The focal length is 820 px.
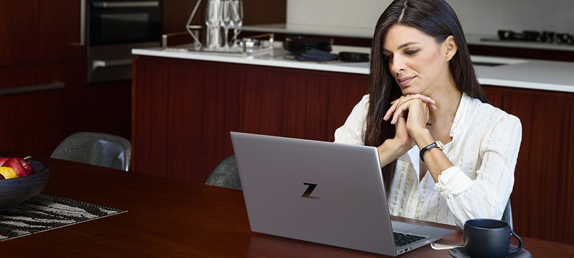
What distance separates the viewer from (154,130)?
4.25 meters

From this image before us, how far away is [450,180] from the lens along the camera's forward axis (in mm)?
1865

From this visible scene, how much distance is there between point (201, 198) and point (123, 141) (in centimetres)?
77

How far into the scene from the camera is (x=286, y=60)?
12.6 ft

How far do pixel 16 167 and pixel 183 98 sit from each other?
2.22m

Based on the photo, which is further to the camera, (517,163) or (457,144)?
(517,163)

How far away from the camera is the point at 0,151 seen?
2.66 m

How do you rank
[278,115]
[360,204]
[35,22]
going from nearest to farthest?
[360,204] < [278,115] < [35,22]

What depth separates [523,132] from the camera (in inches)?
128

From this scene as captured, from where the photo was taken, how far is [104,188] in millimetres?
2160

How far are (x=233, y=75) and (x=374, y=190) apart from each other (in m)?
2.49

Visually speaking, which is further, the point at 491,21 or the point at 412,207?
the point at 491,21

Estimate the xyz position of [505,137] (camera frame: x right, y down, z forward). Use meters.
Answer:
(0.53, 0.02, 1.99)

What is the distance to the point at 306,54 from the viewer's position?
12.5 feet

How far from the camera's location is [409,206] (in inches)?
84.0

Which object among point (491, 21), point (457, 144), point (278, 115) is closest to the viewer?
point (457, 144)

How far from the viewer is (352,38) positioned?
5848 millimetres

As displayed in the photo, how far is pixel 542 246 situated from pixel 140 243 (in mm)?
810

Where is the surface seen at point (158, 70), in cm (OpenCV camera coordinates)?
(-65, -30, 418)

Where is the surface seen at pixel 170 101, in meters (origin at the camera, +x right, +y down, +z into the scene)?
(-0.59, -0.14, 4.17)

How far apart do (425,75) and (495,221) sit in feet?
2.02

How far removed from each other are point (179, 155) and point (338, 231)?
2655 millimetres

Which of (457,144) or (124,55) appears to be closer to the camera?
(457,144)
